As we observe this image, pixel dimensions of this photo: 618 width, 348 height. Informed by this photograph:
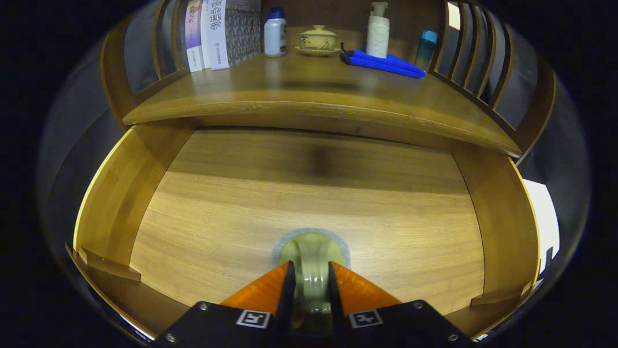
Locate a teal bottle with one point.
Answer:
(426,47)

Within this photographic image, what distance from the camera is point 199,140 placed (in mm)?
270

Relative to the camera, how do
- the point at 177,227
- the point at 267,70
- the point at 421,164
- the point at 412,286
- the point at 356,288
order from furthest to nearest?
the point at 421,164
the point at 267,70
the point at 177,227
the point at 412,286
the point at 356,288

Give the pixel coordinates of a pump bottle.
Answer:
[379,30]

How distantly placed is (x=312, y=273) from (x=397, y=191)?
0.494 feet

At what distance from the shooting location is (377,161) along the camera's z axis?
0.243 metres

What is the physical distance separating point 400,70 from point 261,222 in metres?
0.330

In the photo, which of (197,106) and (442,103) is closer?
(197,106)

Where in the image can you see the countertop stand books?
(226, 23)

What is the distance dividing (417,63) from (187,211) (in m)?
0.498

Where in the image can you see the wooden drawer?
(119,200)

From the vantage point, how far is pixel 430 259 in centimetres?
15.2

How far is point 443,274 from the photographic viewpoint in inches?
5.37

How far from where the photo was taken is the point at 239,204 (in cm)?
19.5

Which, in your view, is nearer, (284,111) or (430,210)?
(284,111)

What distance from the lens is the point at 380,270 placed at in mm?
148

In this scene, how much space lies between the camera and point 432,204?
0.656 feet

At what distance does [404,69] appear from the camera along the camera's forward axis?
0.796 ft

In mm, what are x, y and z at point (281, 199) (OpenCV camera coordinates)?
(-29, 31, 200)

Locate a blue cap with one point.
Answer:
(276, 13)

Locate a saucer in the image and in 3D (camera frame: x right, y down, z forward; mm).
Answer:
(317,54), at (16, -250, 276)

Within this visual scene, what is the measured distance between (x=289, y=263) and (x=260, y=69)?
266 millimetres

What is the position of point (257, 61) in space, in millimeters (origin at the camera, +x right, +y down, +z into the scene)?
(-85, -217, 254)
